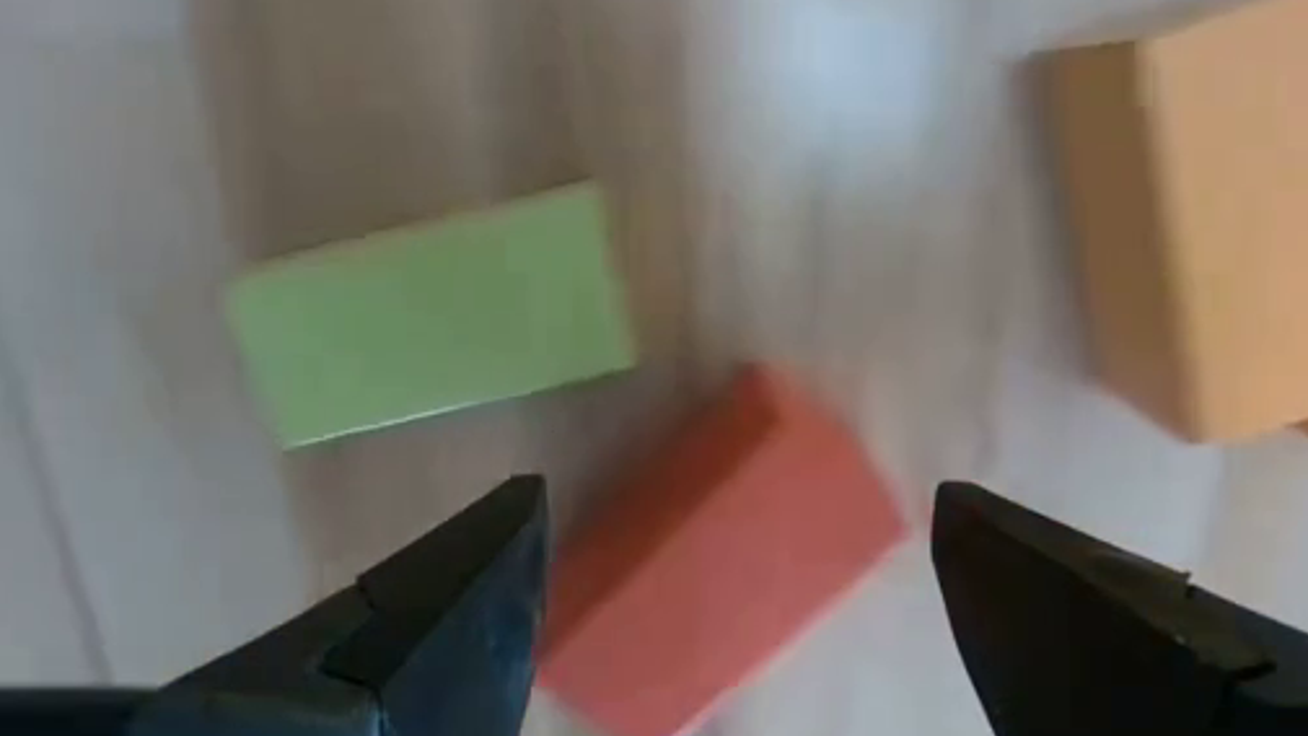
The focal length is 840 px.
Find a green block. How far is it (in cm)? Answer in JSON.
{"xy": [428, 312], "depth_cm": 13.1}
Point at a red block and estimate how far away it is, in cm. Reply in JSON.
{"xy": [718, 545], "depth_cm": 12.8}
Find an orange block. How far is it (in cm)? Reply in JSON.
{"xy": [1229, 206], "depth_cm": 11.3}
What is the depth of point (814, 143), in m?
0.137
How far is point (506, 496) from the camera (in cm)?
10.0
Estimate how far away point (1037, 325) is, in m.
0.147
